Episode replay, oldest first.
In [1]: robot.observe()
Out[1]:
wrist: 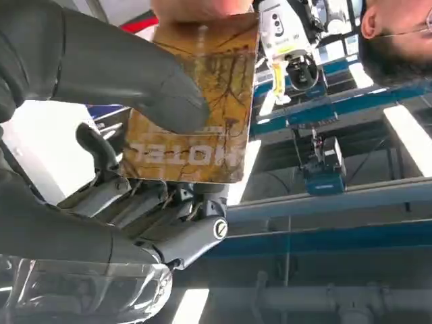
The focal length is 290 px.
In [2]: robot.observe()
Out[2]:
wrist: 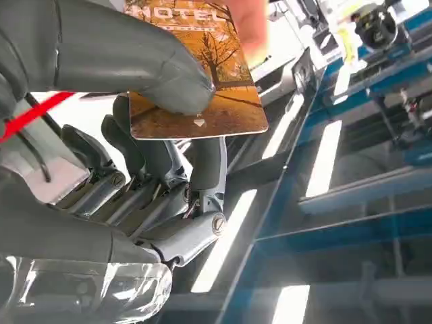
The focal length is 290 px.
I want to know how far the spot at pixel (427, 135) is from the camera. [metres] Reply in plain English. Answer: The camera is 1.98 metres from the spot at pixel (427, 135).
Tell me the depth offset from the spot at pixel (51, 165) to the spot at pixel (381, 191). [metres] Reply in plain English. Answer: It's 0.98 metres deeper.
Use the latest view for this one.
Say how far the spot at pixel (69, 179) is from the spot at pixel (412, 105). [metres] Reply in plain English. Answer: Somewhere around 2.18 metres.
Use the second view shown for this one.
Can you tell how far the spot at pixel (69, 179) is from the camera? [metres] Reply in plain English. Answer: The depth is 1.44 metres.
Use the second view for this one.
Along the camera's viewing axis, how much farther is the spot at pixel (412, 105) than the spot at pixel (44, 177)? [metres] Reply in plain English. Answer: Roughly 0.63 metres farther from the camera.
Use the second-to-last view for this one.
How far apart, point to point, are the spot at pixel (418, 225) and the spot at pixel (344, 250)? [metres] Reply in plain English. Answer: Approximately 0.50 metres.
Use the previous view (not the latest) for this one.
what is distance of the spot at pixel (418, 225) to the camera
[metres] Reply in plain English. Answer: The spot at pixel (418, 225) sits about 1.94 metres away.
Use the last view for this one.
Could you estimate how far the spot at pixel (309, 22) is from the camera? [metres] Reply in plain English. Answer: Depth: 1.93 metres.
